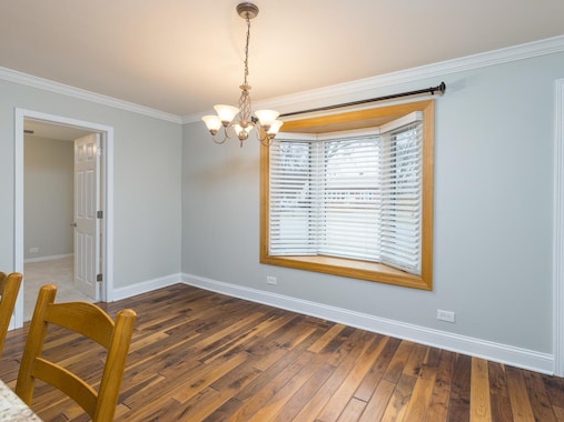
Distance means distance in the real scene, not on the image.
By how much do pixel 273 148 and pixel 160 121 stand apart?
1.74 m

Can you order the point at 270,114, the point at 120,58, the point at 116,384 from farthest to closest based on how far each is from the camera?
the point at 120,58
the point at 270,114
the point at 116,384

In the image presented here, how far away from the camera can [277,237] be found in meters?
3.76

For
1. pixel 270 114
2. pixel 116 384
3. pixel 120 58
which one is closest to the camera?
pixel 116 384

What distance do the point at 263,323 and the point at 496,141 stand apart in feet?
8.94

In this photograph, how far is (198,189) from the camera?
4331 millimetres

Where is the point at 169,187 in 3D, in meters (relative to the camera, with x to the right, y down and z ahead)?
(-1.63, -0.35, 4.39)

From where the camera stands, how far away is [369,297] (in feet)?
10.1

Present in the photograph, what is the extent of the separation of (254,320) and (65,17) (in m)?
3.01

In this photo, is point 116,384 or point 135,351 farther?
point 135,351

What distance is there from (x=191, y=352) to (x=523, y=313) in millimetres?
2701

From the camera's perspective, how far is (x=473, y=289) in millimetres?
2558

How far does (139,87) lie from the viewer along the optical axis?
326cm

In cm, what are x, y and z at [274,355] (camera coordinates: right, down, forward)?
(-6, 122, 257)

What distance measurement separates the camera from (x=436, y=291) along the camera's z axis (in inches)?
107

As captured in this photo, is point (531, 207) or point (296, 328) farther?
point (296, 328)

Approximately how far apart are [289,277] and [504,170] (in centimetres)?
233

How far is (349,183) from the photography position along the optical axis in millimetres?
3587

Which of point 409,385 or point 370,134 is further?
point 370,134

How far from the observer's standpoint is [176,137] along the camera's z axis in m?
4.42

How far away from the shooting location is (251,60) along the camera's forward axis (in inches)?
102

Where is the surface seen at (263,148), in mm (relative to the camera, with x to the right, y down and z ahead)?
(-230, -767, 3681)

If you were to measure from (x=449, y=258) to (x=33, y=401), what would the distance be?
10.6ft
